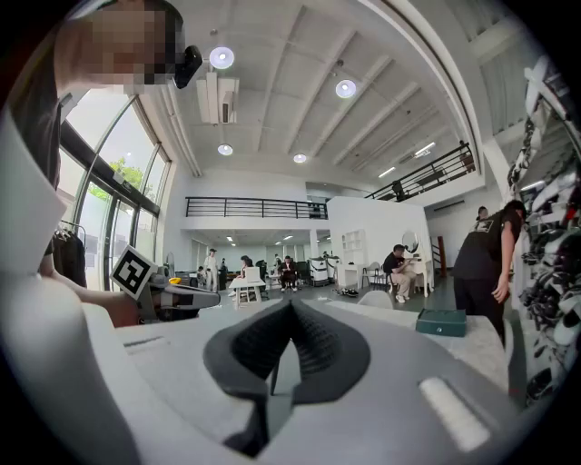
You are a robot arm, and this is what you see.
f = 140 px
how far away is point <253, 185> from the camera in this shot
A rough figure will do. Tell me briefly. About 19 ft from the camera.
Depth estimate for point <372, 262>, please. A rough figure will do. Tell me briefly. 13 ft or so.
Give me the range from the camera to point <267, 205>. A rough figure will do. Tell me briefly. 19 ft from the camera.
